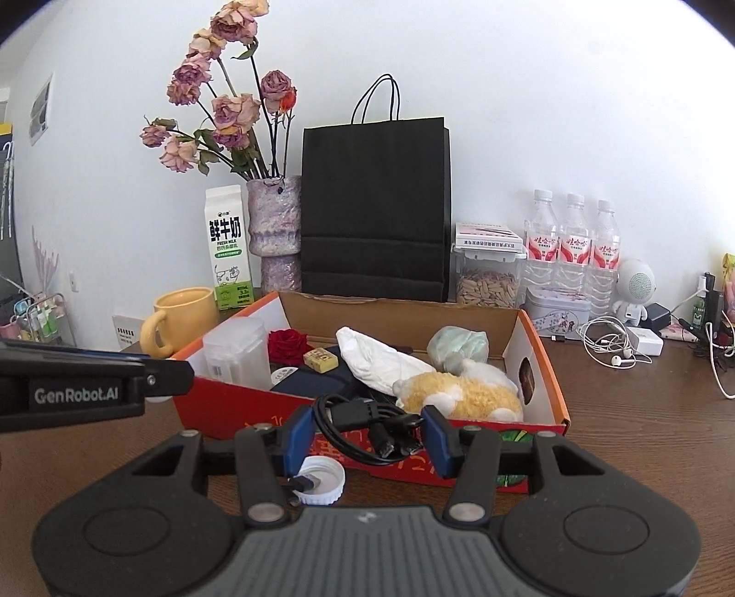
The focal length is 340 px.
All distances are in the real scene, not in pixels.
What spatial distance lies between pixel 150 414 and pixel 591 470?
1.267ft

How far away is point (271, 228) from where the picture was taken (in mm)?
582

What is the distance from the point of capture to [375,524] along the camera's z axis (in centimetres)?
5.2

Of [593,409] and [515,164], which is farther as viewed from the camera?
[515,164]

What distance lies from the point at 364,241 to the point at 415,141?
0.615 ft

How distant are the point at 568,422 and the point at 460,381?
0.292ft

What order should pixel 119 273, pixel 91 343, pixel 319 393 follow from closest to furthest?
pixel 319 393, pixel 119 273, pixel 91 343

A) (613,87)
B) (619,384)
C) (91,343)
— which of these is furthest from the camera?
(91,343)

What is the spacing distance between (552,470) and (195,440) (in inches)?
3.58

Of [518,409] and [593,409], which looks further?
[593,409]

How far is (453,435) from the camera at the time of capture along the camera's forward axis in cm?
10.1

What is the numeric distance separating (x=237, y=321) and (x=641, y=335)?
0.570 m

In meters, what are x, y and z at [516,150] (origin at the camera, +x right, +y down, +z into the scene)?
(0.263, -0.322, 0.506)

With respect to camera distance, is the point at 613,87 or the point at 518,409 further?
the point at 613,87

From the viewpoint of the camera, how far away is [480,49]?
44.2 centimetres

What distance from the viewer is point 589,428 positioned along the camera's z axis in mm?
282

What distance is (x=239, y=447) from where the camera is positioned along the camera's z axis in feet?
0.266

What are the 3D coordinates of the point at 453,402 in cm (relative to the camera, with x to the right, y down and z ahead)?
(6.0, 5.1, 23.5)

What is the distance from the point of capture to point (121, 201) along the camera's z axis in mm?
854

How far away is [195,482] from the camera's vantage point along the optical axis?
66 millimetres

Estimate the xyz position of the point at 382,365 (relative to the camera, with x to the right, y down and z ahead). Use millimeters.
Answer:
(13, 32, 320)

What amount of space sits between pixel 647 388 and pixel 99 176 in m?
1.569

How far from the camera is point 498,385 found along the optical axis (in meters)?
0.257
